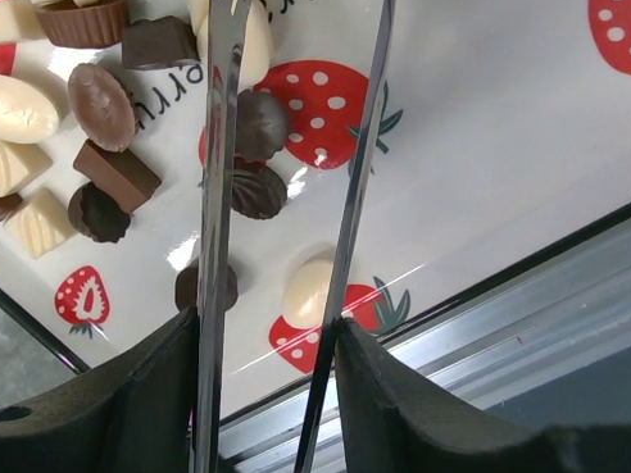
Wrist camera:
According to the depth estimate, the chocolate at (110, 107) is 209 mm from the camera.
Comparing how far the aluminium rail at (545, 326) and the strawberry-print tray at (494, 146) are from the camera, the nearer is the strawberry-print tray.
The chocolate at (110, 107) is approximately 24 mm in width.
